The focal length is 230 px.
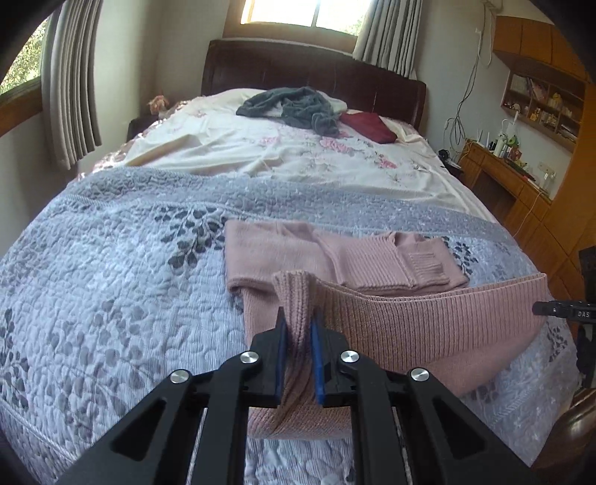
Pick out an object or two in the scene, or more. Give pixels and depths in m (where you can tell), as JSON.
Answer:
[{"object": "dark red pillow", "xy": [368, 126], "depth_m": 1.169}, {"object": "floral sheet", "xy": [298, 157], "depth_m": 0.764}, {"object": "pink knit sweater", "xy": [391, 261], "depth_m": 0.416}, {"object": "grey garment", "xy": [294, 106], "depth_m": 1.054}, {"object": "wooden desk", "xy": [502, 175]}, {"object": "grey quilted bedspread", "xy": [111, 280], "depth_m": 0.262}]

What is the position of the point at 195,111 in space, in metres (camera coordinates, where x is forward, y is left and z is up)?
(0.999, 0.571, 0.791)

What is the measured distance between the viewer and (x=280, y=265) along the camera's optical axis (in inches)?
14.09

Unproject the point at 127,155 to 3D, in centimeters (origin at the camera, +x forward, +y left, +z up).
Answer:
(55.6, 57.2, 33.1)

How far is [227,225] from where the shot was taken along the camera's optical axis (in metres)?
0.396

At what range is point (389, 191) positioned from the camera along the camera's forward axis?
0.677 meters

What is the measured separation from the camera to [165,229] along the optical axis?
37.1 cm

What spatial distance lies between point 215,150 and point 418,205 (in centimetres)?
69.4

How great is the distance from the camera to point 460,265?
46.0 centimetres

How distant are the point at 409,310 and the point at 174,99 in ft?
6.894

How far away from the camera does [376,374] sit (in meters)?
0.066

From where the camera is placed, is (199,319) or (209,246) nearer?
(199,319)

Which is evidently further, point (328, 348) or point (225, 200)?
point (225, 200)

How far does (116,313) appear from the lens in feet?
0.740

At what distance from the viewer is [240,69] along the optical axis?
1.246 metres

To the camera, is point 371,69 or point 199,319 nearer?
point 199,319

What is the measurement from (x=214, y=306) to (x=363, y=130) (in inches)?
50.53

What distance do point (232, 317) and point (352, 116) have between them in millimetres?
1388
